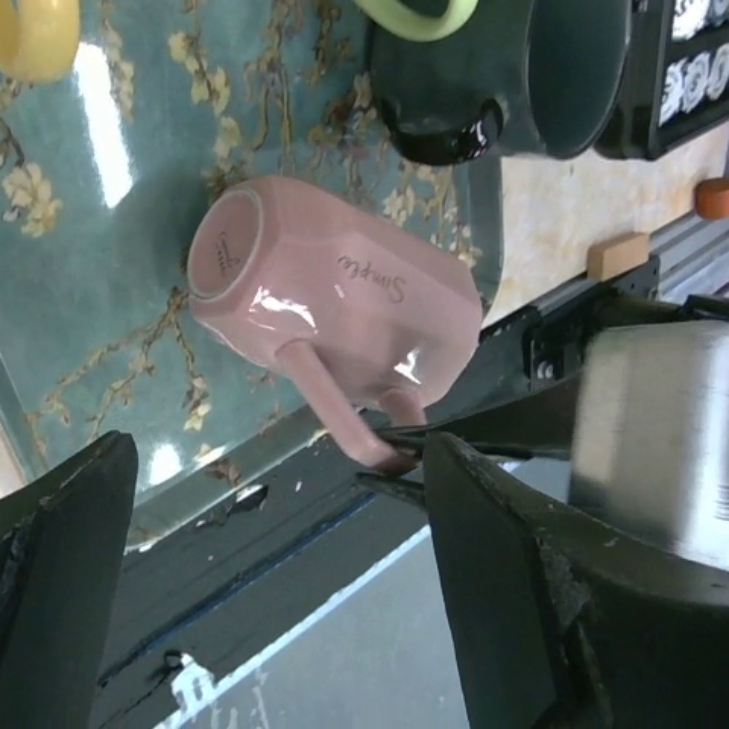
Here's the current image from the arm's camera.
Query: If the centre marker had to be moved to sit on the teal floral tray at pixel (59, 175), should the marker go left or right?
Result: left
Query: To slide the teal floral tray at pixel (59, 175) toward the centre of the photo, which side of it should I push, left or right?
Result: left
